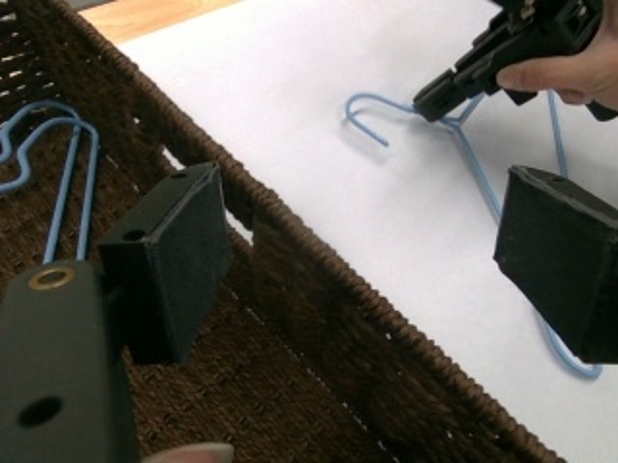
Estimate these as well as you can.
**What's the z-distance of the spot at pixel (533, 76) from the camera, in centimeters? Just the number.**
27

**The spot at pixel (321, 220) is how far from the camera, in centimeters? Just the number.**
30

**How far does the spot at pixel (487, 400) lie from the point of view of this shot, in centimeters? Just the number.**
12

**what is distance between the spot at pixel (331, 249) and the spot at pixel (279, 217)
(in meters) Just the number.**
0.02

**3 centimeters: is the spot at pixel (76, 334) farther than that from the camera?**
yes

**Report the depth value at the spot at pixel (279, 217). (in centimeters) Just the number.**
15

